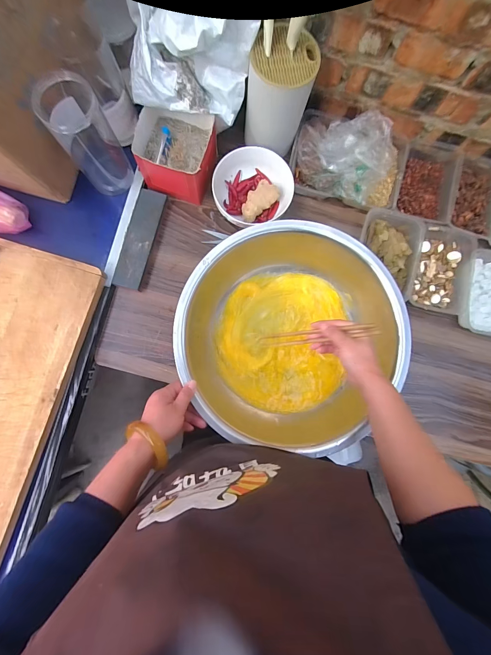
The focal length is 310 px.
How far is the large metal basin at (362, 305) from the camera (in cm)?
54.9
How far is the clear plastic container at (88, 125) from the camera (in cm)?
50.3
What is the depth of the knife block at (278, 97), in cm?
54.0
